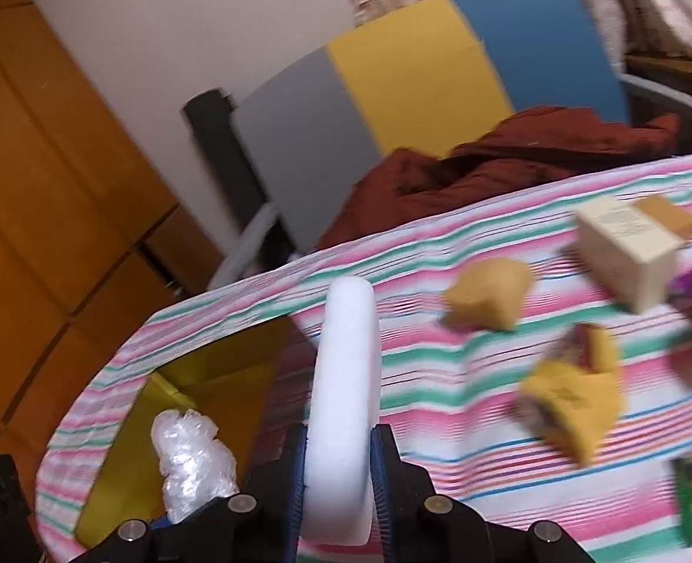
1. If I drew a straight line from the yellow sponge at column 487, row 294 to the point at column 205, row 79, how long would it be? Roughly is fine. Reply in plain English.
Around 1.34 m.
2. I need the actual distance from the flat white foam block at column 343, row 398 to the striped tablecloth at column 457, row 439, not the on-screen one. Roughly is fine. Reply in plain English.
I'd say 0.15 m.
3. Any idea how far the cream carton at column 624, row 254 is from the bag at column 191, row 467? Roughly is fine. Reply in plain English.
My estimate is 0.32 m.
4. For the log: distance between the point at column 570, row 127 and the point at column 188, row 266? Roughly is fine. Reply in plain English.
I'd say 1.36 m.
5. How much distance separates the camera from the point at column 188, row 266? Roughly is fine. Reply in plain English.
It's roughly 1.38 m from the lens.
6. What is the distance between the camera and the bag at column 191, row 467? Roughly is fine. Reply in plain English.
Its depth is about 0.16 m.
